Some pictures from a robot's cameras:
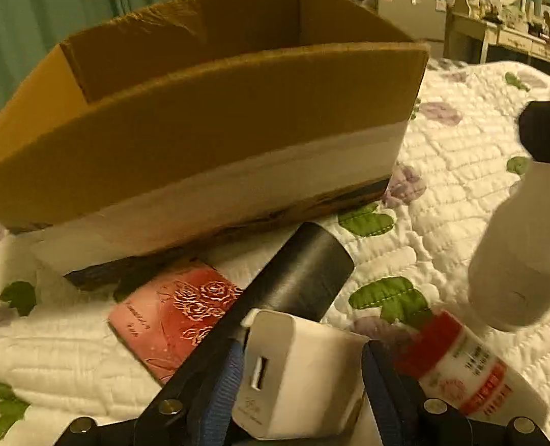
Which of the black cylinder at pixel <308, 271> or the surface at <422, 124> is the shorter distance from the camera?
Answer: the black cylinder at pixel <308, 271>
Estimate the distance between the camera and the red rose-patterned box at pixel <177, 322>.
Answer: around 14.9 cm
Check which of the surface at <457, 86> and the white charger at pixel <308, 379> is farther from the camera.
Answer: the surface at <457, 86>
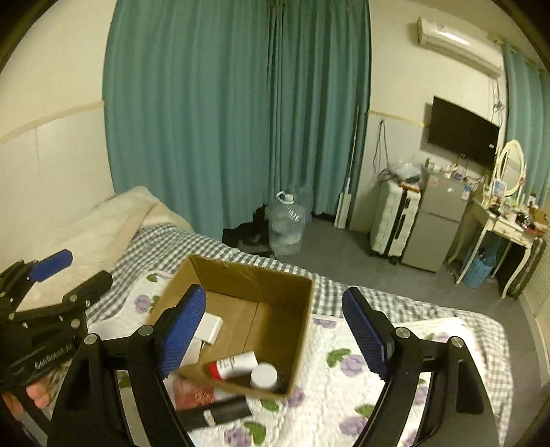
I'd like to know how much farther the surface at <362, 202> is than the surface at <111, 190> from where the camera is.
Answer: around 118.3 cm
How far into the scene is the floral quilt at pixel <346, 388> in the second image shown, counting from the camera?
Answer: around 25.8 cm
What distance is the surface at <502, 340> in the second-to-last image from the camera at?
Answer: around 12.1 cm
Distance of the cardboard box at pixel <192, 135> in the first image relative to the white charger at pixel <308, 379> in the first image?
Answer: around 9.7 cm
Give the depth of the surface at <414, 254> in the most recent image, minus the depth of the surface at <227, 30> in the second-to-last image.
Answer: 122.1 cm
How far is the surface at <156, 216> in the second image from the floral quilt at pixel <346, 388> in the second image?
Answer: around 71.5 cm
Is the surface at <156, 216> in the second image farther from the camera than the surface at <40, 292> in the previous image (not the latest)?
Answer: yes
